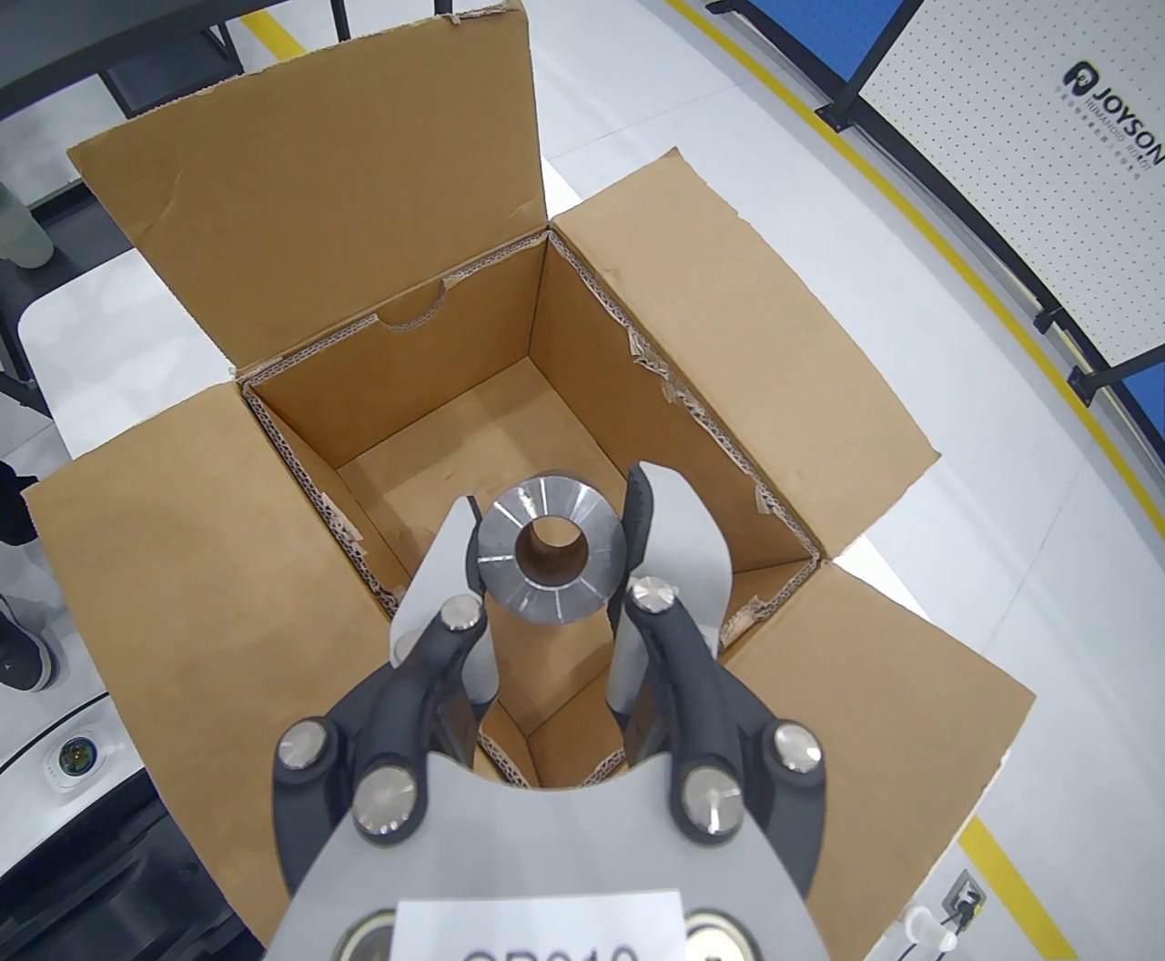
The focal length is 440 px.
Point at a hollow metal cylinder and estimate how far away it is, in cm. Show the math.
Position in the image: (499, 548)
Endpoints: (512, 613), (591, 487)
Apparent size = √((591 − 512)² + (613 − 487)²) = 149 px
Actual size ≈ 3.7 cm
Depth = focal length × actual size ÷ apparent size = 440 × 3.7 ÷ 149 = 10.9 cm
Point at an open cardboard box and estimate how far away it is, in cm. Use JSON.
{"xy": [436, 363], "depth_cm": 36.0}
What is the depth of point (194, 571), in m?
0.210
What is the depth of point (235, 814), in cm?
18.3
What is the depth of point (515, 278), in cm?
33.7
